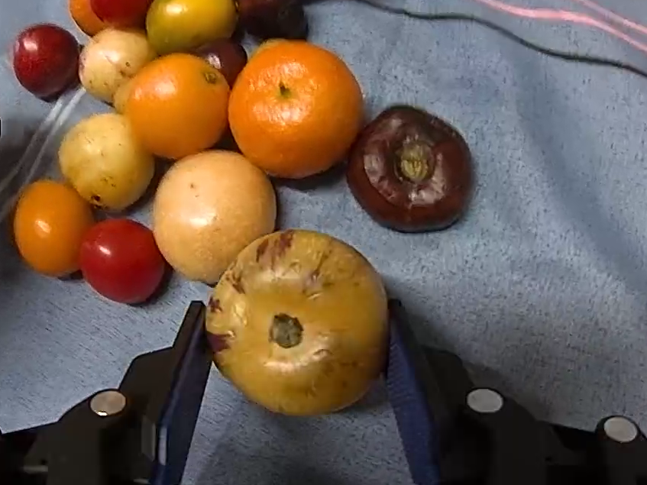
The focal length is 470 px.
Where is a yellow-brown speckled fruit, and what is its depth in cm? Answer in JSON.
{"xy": [298, 317], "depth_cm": 10.0}
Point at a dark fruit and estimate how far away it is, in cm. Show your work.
Position in the image: (409, 166)
Edges: (355, 143), (468, 200)
Apparent size = √((468 − 355)² + (200 − 143)²) = 127 px
Actual size ≈ 4.1 cm
Depth = focal length × actual size / apparent size = 470 × 4.1 / 127 = 15.2 cm
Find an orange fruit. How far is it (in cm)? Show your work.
Position in the image: (298, 103)
Edges: (257, 166), (334, 53)
Apparent size = √((334 − 257)² + (166 − 53)²) = 137 px
Actual size ≈ 4.4 cm
Depth = focal length × actual size / apparent size = 470 × 4.4 / 137 = 15.1 cm
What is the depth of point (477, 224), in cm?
14.6
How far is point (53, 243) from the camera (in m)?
0.156
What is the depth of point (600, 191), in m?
0.138
